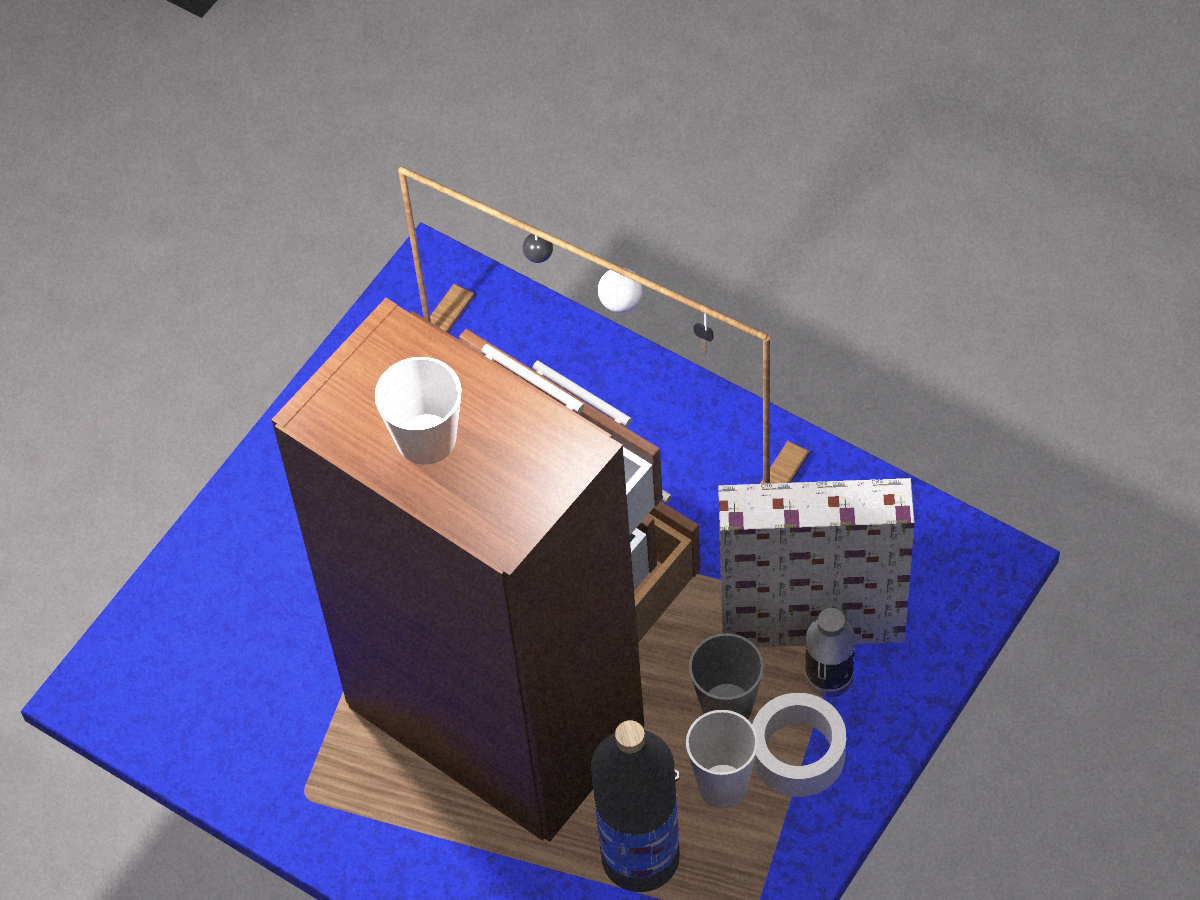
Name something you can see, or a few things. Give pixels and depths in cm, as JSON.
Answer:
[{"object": "cup", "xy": [420, 408], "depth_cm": 294.8}, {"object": "bottle", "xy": [830, 654], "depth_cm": 338.2}]

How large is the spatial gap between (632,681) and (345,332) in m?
0.685

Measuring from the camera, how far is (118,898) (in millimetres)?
4231

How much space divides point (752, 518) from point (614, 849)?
1.277ft

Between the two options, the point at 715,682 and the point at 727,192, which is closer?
the point at 715,682

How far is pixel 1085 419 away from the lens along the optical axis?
456.6cm

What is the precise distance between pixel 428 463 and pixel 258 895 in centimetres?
146.6

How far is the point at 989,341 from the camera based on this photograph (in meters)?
4.647

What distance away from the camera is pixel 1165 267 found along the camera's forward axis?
470.3 centimetres

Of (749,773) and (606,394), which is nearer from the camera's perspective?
(749,773)

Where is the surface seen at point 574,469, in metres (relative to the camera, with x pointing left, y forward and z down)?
(0.025, 2.920, 0.019)

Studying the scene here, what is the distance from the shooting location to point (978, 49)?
4944 millimetres

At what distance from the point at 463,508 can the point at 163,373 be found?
187.5 cm

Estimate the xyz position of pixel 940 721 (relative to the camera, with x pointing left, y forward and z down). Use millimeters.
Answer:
(-389, 3445, 310)

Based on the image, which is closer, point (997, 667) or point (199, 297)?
point (997, 667)

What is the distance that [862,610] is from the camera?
3.431 metres

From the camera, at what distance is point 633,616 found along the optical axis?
10.578ft

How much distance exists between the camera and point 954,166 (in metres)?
4.823
